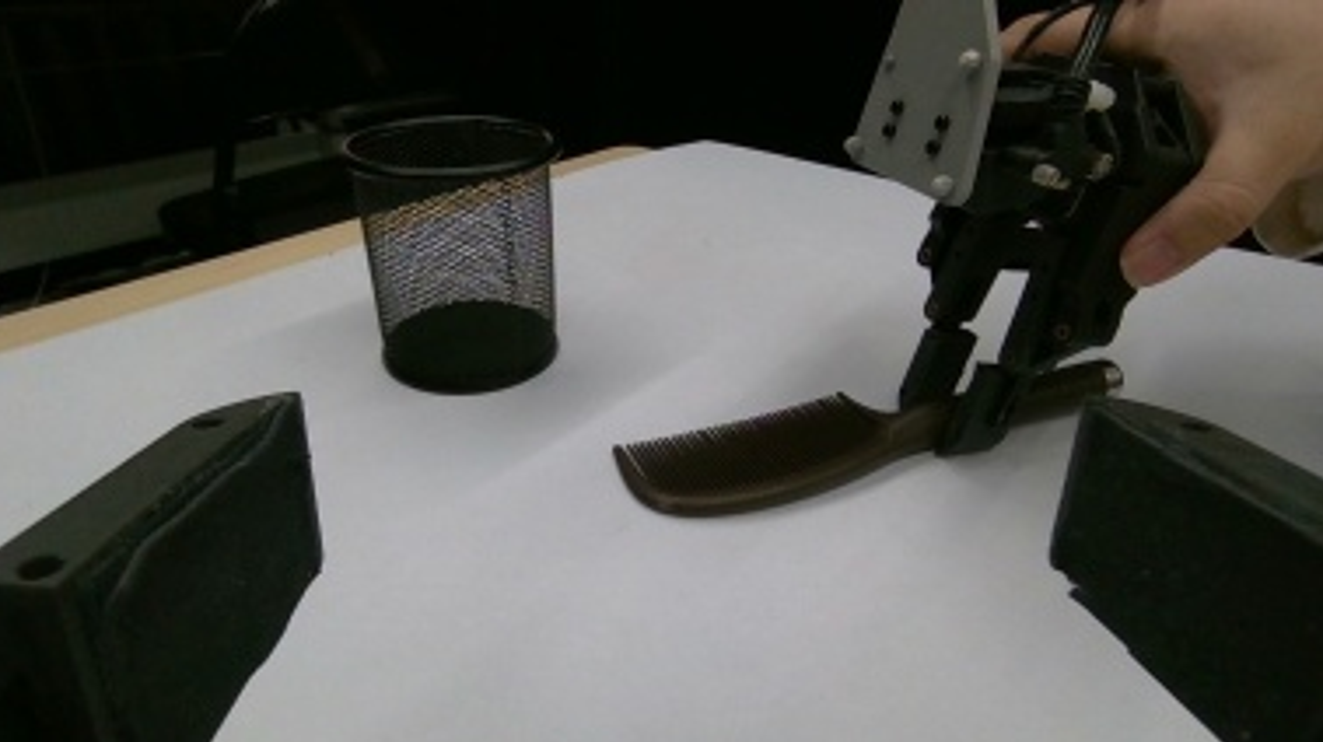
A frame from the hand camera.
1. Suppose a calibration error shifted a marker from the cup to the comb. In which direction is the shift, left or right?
right
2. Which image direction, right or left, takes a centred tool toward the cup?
left
